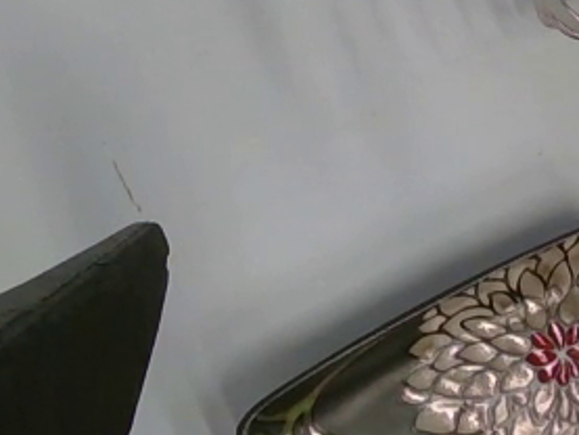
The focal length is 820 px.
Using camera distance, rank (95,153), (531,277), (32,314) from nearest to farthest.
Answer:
(32,314)
(531,277)
(95,153)

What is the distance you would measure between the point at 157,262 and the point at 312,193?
0.706ft

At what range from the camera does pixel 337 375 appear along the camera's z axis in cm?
35.0

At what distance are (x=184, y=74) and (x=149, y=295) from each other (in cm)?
23.0

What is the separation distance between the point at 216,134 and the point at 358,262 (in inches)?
3.32

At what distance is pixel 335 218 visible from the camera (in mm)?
366

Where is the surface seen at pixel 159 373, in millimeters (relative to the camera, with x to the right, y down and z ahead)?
(-55, 68, 378)

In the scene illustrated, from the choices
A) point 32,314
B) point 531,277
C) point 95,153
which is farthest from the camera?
point 95,153

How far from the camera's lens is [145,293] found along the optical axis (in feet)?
0.47

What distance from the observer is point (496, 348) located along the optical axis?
35.7 cm

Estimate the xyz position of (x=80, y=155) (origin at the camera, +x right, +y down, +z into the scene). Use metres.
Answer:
(-0.090, -0.028, 0.370)

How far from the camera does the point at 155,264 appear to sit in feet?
0.50

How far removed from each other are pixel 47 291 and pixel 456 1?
0.28 meters

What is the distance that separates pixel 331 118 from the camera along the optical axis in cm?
36.2

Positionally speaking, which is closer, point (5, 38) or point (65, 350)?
point (65, 350)

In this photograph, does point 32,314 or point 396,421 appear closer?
point 32,314

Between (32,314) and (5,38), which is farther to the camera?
(5,38)

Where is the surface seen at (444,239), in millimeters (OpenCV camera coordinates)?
(70, 10, 364)

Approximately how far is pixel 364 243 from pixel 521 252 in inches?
2.80

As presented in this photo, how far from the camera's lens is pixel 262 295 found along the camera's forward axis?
37.2 cm

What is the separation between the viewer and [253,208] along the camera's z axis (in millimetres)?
368

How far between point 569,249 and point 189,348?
0.17 metres

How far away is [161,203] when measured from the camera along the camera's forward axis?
37.0 cm
